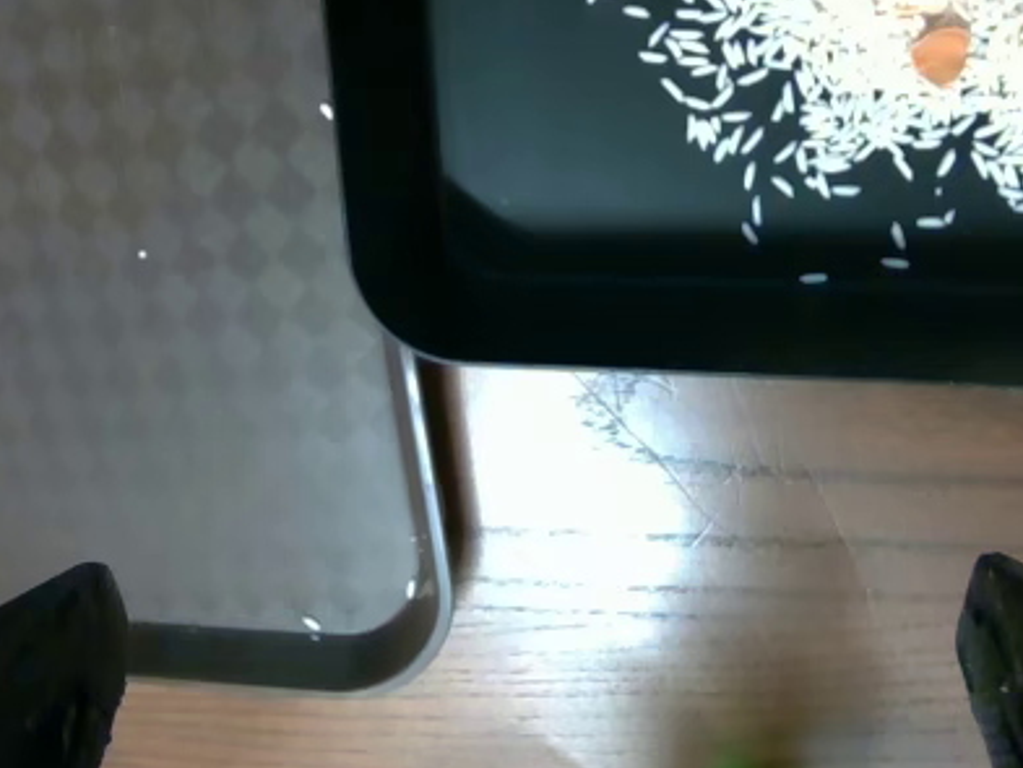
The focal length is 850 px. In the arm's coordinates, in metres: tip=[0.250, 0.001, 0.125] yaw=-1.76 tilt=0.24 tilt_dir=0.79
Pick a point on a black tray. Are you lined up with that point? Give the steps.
Black tray: at (547, 248)
Spot straight below the gripper: (626, 328)
Error right in the picture ≈ -0.023 m
Error up in the picture ≈ 0.015 m
Picture right, in the arm's axes = (cos(yaw), sin(yaw)) = (cos(-1.76), sin(-1.76)) = (-0.188, -0.982)
Picture up, in the arm's axes = (-sin(yaw), cos(yaw)) = (0.982, -0.188)
Move = error right × picture right + error up × picture up = -0.023 × (-0.188, -0.982) + 0.015 × (0.982, -0.188) = (0.019, 0.020) m
New position = tip + move = (0.250, 0.001) + (0.019, 0.020) = (0.269, 0.021) m
Length of the move = √(0.019² + 0.020²) = 0.028 m
Lined up (within 0.02 m)? 0.028 ≥ 0.02, so no
